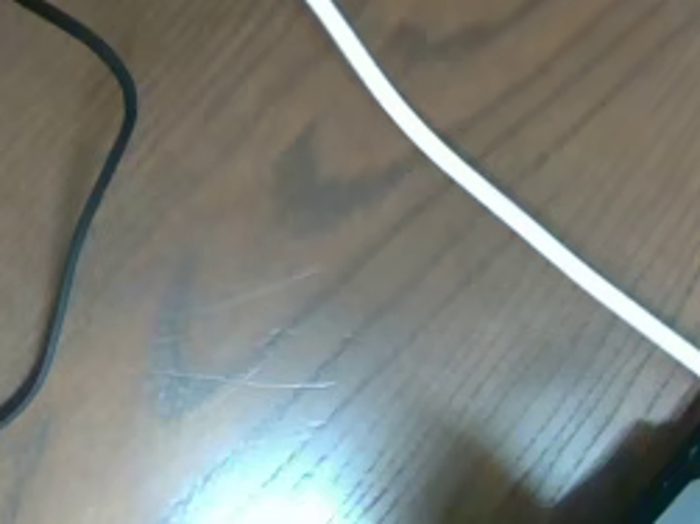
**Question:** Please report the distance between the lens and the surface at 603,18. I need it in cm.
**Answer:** roughly 38.0 cm

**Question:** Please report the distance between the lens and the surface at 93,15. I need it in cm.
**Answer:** roughly 35.2 cm

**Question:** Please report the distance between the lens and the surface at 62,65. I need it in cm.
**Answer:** roughly 35.1 cm

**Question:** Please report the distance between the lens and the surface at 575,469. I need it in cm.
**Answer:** roughly 39.1 cm

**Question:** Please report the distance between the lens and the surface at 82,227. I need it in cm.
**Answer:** roughly 35.5 cm

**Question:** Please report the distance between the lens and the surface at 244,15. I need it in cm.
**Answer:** roughly 36.0 cm

